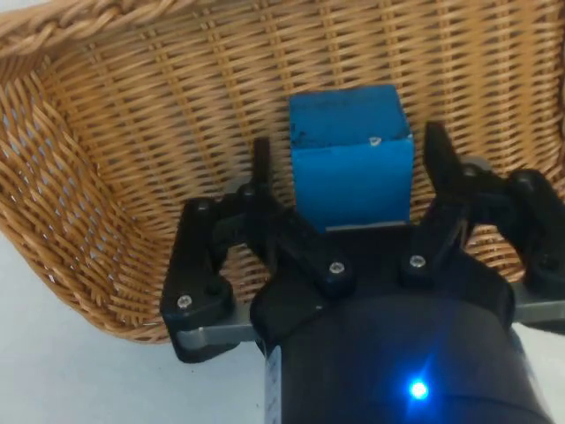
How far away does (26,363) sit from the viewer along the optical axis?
0.429 m

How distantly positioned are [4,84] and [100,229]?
90 millimetres

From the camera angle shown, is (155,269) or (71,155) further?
(155,269)

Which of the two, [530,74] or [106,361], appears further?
[106,361]

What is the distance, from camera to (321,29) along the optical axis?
0.241m

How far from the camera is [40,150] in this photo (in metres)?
0.260

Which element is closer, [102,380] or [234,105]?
[234,105]

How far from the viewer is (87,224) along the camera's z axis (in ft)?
0.946

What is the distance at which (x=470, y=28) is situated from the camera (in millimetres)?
241

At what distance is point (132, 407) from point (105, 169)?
26.7 centimetres

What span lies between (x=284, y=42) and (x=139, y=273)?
0.158 metres

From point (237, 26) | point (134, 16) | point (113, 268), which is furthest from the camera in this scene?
point (113, 268)

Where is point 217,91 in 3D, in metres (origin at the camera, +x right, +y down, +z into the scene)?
(-0.032, -0.063, 0.258)

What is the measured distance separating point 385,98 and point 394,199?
4.8 centimetres

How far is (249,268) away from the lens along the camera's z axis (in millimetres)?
314

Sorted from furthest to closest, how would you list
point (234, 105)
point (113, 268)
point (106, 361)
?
point (106, 361), point (113, 268), point (234, 105)

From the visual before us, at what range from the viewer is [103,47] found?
24.6cm

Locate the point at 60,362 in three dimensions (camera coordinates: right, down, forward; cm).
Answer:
(-17.7, 11.2, 42.9)

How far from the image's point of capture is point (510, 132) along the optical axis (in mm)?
275

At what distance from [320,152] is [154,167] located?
107 millimetres

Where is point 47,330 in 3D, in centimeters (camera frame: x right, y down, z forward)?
(-17.6, 8.1, 40.3)

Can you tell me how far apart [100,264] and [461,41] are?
0.216 meters

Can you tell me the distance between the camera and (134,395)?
1.503ft
